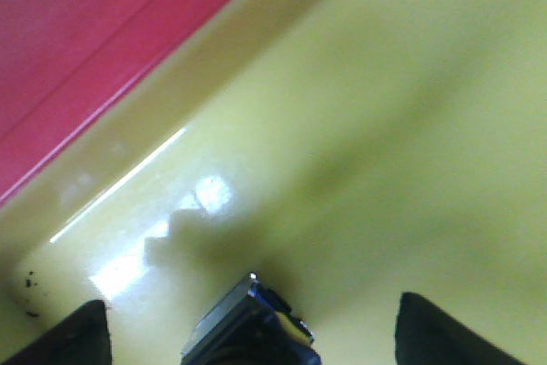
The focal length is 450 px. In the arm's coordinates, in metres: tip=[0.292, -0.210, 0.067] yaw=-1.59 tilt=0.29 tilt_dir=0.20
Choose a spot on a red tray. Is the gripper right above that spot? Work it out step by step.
Red tray: pixel (44, 82)
Spot straight below the gripper: (265, 312)
Offset right in the image ~ -0.079 m
Offset up in the image ~ 0.074 m
Image right, in the arm's axes = (cos(yaw), sin(yaw)) = (cos(-1.59), sin(-1.59)) = (-0.019, -1.000)
Image up, in the arm's axes = (-sin(yaw), cos(yaw)) = (1.000, -0.019)
Move = offset right * image right + offset up * image up = -0.079 * (-0.019, -1.000) + 0.074 * (1.000, -0.019) = (0.076, 0.078) m
Target = tip + move = (0.292, -0.210) + (0.076, 0.078) = (0.368, -0.132) m
Distance to move = sqrt(0.076**2 + 0.078**2) = 0.109 m
Lined up (within 0.02 m)? 0.109 >= 0.02, so no
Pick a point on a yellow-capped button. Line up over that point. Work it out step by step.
Yellow-capped button: pixel (249, 351)
Spot straight below the gripper: (265, 312)
Offset right in the image ~ -0.005 m
Offset up in the image ~ -0.012 m
Image right, in the arm's axes = (cos(yaw), sin(yaw)) = (cos(-1.59), sin(-1.59)) = (-0.019, -1.000)
Image up, in the arm's axes = (-sin(yaw), cos(yaw)) = (1.000, -0.019)
Move = offset right * image right + offset up * image up = -0.005 * (-0.019, -1.000) + (-0.012) * (1.000, -0.019) = (-0.012, 0.005) m
Target = tip + move = (0.292, -0.210) + (-0.012, 0.005) = (0.280, -0.205) m
Distance to move = sqrt((-0.012)**2 + 0.005**2) = 0.013 m
Lined up already (within 0.02 m)? 0.013 < 0.02, so yes
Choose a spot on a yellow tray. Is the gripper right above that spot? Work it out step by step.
Yellow tray: pixel (373, 164)
Spot straight below the gripper: (265, 312)
Offset right in the image ~ 0.038 m
Offset up in the image ~ 0.043 m
Image right, in the arm's axes = (cos(yaw), sin(yaw)) = (cos(-1.59), sin(-1.59)) = (-0.019, -1.000)
Image up, in the arm's axes = (-sin(yaw), cos(yaw)) = (1.000, -0.019)
Move = offset right * image right + offset up * image up = 0.038 * (-0.019, -1.000) + 0.043 * (1.000, -0.019) = (0.042, -0.039) m
Target = tip + move = (0.292, -0.210) + (0.042, -0.039) = (0.334, -0.249) m
Distance to move = sqrt(0.042**2 + (-0.039)**2) = 0.057 m
Lined up (within 0.02 m)? 0.057 >= 0.02, so no
